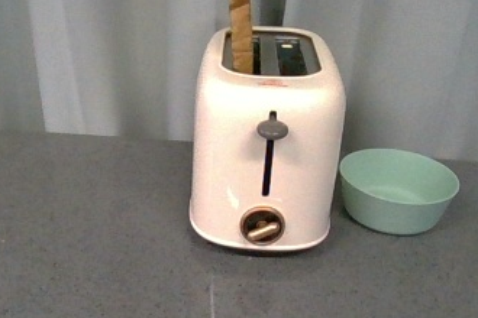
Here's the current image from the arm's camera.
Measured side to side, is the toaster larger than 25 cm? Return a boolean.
False
